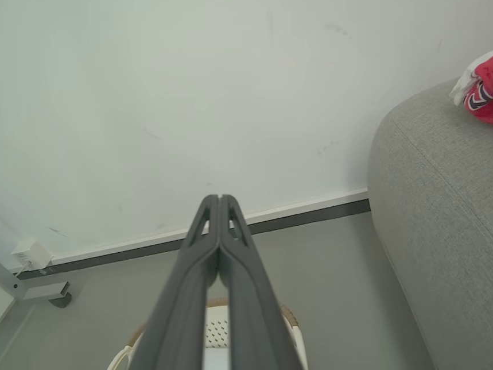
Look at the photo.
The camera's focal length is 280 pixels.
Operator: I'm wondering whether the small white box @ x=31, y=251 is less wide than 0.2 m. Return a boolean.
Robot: true
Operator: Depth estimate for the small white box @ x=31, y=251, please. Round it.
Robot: The small white box @ x=31, y=251 has a depth from the camera of 90 cm.
